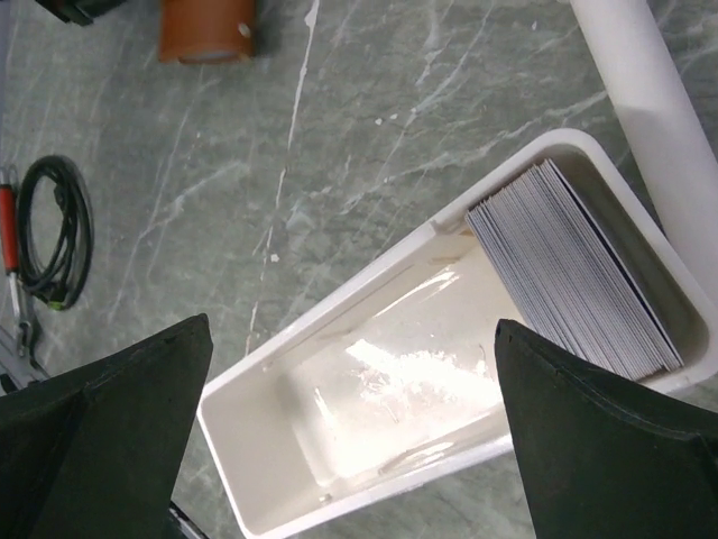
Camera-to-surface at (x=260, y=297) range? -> 36.0 centimetres
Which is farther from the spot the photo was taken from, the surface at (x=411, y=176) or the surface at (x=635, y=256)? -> the surface at (x=411, y=176)
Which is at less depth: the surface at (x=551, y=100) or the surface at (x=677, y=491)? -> the surface at (x=677, y=491)
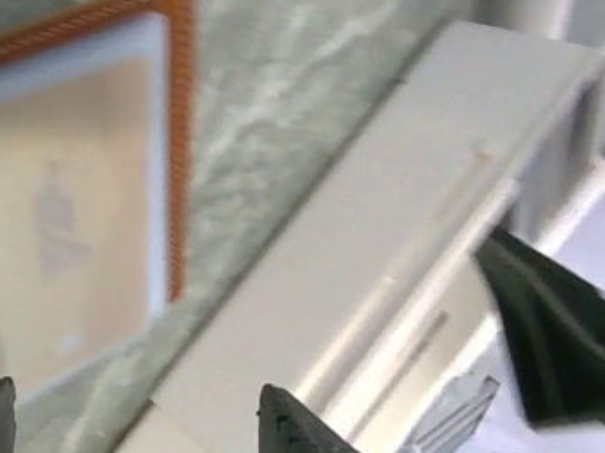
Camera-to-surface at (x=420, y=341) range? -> 34.4 centimetres
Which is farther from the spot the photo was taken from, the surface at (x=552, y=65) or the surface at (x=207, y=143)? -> the surface at (x=552, y=65)
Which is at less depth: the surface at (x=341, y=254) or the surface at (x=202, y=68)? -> the surface at (x=202, y=68)
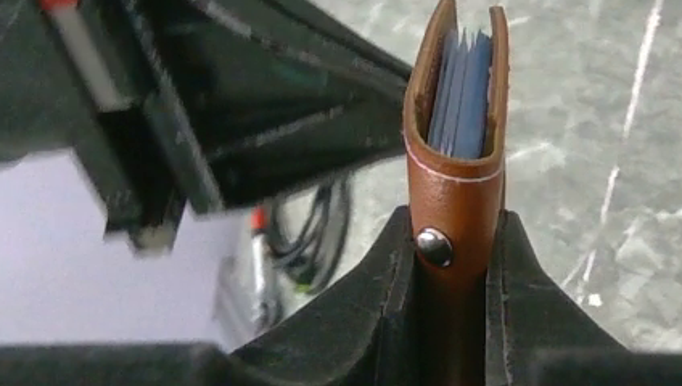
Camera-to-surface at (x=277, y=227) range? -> 68.0 centimetres
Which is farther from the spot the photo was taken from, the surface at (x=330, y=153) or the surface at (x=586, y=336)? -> the surface at (x=330, y=153)
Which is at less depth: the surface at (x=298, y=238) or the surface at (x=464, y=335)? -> the surface at (x=464, y=335)
